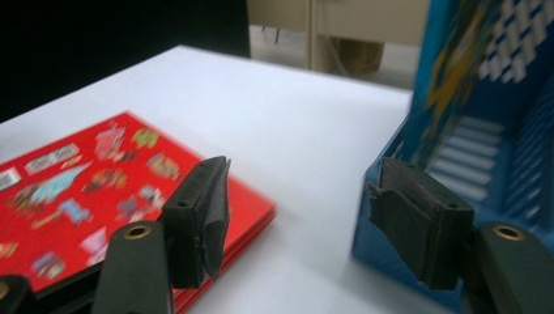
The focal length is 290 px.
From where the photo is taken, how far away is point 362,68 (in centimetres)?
196.6

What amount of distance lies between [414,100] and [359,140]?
170 mm

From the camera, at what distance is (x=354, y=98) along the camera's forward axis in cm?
40.1

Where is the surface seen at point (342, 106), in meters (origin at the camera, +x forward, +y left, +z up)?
(0.386, -0.090, 0.068)

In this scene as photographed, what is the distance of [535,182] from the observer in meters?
0.184

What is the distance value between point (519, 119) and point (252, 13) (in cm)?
176.6

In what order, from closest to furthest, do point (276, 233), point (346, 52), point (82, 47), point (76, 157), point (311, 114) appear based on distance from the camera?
1. point (276, 233)
2. point (76, 157)
3. point (311, 114)
4. point (82, 47)
5. point (346, 52)

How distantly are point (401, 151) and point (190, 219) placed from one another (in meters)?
0.153

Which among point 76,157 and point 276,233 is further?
point 76,157

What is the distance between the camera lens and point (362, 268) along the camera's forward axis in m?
0.210

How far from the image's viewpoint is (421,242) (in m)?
0.076

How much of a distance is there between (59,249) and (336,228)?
0.680 feet

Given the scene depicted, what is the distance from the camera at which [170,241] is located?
0.223 feet

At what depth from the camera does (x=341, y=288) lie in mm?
200

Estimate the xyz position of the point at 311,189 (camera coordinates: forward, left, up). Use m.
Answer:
(0.273, -0.034, -0.031)

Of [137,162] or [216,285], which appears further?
[137,162]

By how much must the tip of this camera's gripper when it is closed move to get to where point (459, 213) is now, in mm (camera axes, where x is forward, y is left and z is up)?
(-44, -36, -7)

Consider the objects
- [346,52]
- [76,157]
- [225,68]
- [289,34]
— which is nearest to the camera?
[76,157]

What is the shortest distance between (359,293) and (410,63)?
2.262m

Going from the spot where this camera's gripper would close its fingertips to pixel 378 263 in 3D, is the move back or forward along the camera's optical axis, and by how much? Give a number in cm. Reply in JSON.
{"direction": "forward", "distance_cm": 8.7}

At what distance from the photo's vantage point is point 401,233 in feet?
0.281

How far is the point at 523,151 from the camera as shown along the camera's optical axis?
0.248 metres

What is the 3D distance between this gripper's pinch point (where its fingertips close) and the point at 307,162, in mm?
193

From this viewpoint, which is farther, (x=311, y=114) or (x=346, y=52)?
(x=346, y=52)

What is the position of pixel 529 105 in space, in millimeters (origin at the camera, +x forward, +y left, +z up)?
(308, -277, 56)

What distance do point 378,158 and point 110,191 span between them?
0.217m

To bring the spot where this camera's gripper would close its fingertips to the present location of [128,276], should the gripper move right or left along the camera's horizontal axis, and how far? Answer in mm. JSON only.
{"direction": "left", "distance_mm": 36}
